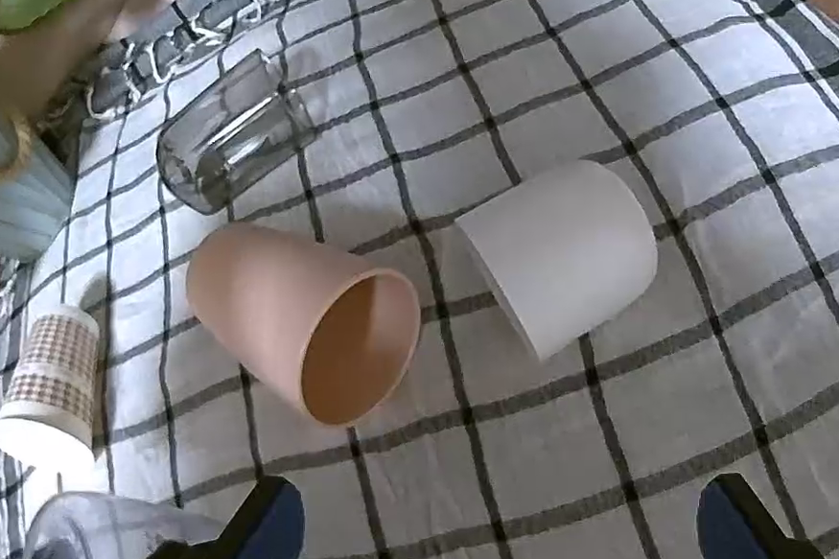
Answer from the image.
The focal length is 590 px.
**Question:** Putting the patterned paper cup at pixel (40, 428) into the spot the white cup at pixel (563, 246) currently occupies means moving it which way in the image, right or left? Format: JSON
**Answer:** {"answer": "right"}

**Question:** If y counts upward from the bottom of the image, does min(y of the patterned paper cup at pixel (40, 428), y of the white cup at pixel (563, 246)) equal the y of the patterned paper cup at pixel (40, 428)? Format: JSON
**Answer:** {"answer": "yes"}

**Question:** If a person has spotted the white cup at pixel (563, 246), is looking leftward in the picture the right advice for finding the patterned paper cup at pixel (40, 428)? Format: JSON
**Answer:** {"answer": "yes"}

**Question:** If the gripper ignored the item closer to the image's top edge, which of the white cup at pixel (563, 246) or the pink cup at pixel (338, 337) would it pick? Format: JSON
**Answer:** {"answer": "the pink cup"}

